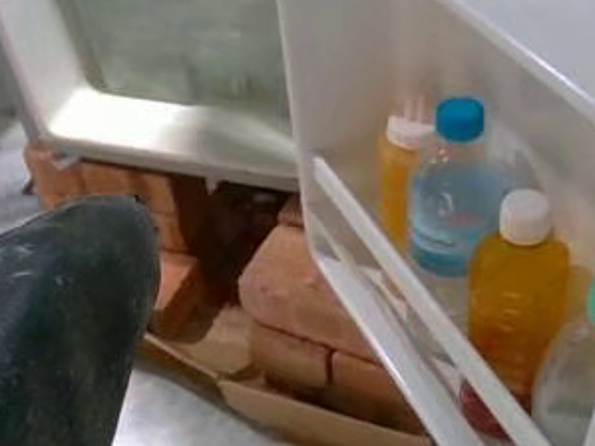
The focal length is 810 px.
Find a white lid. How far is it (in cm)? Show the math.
Pixel: (526, 210)
Opposite edges: (525, 190), (525, 243)
Size in pixels = 243 - 190 = 53 px
Actual size ≈ 3.0 cm
Depth = focal length * actual size / size in pixels = 810 * 3.0 / 53 = 45.8 cm
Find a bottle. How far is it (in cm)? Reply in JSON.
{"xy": [456, 190], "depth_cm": 50.5}
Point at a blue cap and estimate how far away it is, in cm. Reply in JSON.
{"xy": [460, 116], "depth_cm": 48.4}
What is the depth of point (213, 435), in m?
0.891
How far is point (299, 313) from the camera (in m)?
0.797
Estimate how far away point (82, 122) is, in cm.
90.8
